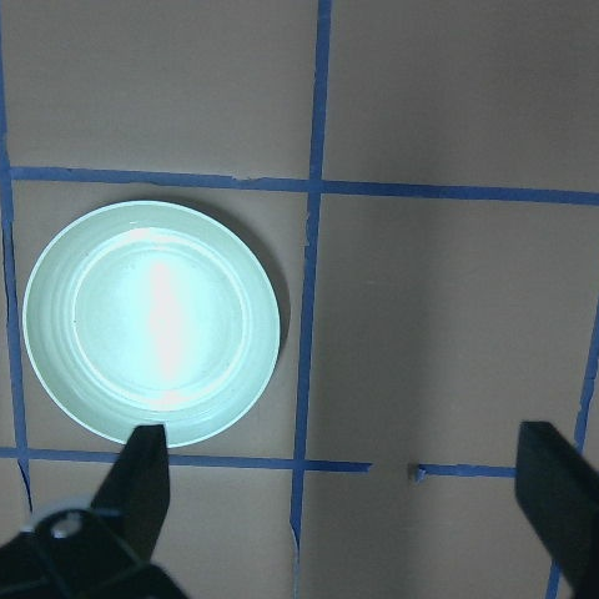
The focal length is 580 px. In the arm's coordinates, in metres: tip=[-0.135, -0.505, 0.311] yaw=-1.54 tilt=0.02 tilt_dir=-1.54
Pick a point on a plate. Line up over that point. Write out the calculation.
Plate: at (152, 308)
Spot straight below the gripper: (314, 266)
Error right in the picture ≈ -0.129 m
Error up in the picture ≈ -0.032 m
Picture right, in the arm's axes = (cos(yaw), sin(yaw)) = (cos(-1.54), sin(-1.54)) = (0.031, -1.000)
Picture up, in the arm's axes = (-sin(yaw), cos(yaw)) = (1.000, 0.031)
Move = error right × picture right + error up × picture up = -0.129 × (0.031, -1.000) + (-0.032) × (1.000, 0.031) = (-0.036, 0.128) m
Goal = tip + move = (-0.135, -0.505) + (-0.036, 0.128) = (-0.171, -0.377) m
Distance to move = √((-0.036)² + 0.128²) = 0.133 m
Lined up to begin with (within 0.02 m)? 0.133 ≥ 0.02, so no
